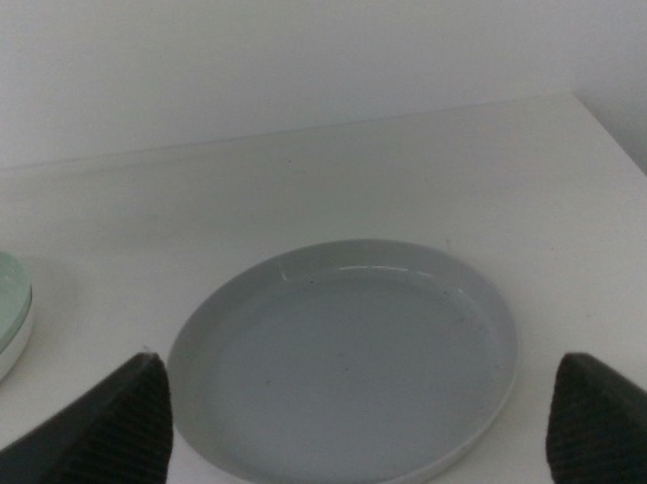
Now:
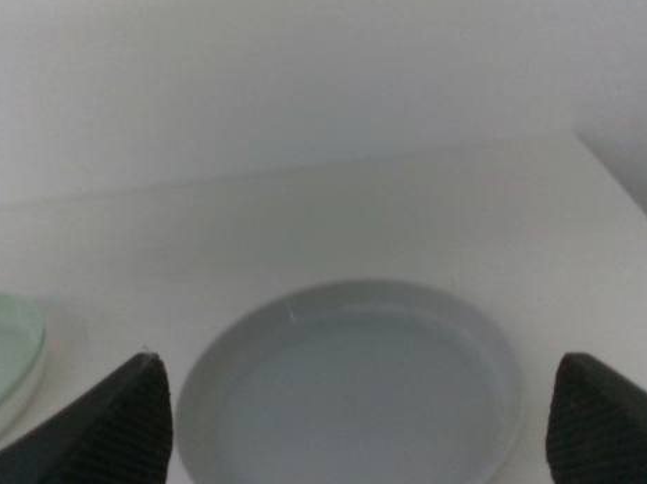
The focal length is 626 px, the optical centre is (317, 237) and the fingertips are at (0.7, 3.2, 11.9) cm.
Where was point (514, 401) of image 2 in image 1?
[509, 359]
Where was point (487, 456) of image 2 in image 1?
[480, 413]
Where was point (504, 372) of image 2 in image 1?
[500, 330]
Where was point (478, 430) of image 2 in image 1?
[472, 388]
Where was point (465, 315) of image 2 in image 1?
[461, 274]
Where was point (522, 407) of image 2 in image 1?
[517, 365]
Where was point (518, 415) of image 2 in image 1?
[513, 373]
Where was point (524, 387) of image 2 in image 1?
[519, 346]
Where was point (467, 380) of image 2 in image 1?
[462, 339]
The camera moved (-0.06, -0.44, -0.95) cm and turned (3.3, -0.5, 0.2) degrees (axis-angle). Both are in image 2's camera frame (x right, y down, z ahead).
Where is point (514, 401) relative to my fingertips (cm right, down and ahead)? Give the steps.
Same point in image 1: (509, 359)
Lens distortion: small
With the camera's turn undone = (509, 359) rotated by (-3.3, 0.5, -0.2) degrees = (518, 397)
Disparity in x = 518 - 514 = 4 px, too small to triangulate
Estimated depth ≈ 31.5 cm
Right of the camera = (x - centre x) · depth / focal length = (514 - 317) · 31.5 / 626 = 9.9 cm
Down from the camera = (y - centre y) · depth / focal length = (401 - 237) · 31.5 / 626 = 8.3 cm
From the fingertips = (right, down, depth) - fingertips = (9.9, 8.3, 31.5) - (0.7, 3.2, 11.9) = (9.2, 5.1, 19.6) cm
Between the fingers? no
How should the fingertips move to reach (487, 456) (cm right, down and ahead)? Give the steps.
Same point in image 1: (480, 413)
Lens distortion: small
With the camera's turn undone = (480, 413) rotated by (-3.3, 0.5, -0.2) degrees = (490, 452)
Disparity in y = 452 - 456 = -4 px, too small to triangulate
Estimated depth ≈ 29.9 cm
Right of the camera = (x - centre x) · depth / focal length = (487 - 317) · 29.9 / 626 = 8.1 cm
Down from the camera = (y - centre y) · depth / focal length = (456 - 237) · 29.9 / 626 = 10.5 cm
From the fingertips = (right, down, depth) - fingertips = (8.1, 10.5, 29.9) - (0.7, 3.2, 11.9) = (7.4, 7.3, 18.0) cm
Between the fingers? no
